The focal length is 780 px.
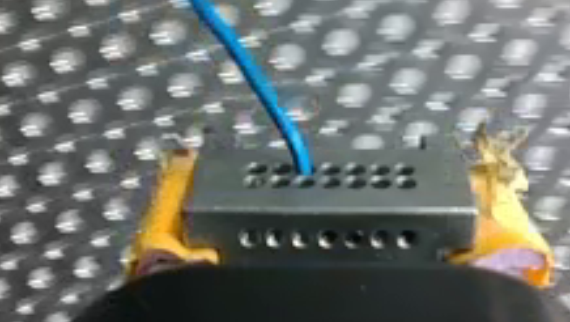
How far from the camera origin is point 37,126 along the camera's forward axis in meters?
0.307

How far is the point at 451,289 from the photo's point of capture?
8.4cm

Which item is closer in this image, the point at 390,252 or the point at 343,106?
the point at 390,252

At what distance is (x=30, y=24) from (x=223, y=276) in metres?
0.235

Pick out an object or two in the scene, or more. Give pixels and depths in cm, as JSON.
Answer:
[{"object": "grey connector", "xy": [322, 187], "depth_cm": 11.9}]

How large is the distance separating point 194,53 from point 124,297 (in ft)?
0.696

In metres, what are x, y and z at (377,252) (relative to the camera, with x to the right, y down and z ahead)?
(0.014, 0.014, 0.117)

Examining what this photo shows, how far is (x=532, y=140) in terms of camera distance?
280 mm

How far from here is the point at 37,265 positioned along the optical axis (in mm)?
325

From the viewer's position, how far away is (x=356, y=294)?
84 millimetres

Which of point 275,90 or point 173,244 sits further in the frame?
point 275,90

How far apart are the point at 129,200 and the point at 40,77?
2.26 inches

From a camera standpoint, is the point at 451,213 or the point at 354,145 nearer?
the point at 451,213

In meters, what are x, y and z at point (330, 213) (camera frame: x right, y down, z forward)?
(0.007, 0.008, 0.114)

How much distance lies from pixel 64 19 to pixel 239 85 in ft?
0.226

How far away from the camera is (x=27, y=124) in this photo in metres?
0.307

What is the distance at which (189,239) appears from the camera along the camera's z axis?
4.70 inches

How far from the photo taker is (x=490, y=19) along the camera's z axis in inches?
10.62
